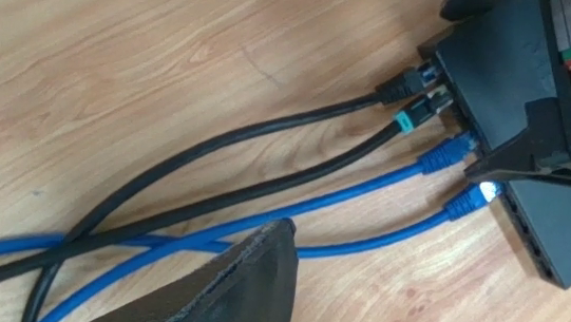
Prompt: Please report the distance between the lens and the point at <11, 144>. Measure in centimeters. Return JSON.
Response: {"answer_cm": 32.6}

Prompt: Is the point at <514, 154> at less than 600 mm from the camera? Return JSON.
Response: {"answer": true}

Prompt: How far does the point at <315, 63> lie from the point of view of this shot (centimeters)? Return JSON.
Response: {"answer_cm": 34.9}

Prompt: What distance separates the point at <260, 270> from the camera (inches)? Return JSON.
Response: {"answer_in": 4.8}

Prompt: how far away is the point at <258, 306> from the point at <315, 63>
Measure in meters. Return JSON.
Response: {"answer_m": 0.240}

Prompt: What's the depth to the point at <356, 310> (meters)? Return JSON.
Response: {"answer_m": 0.365}

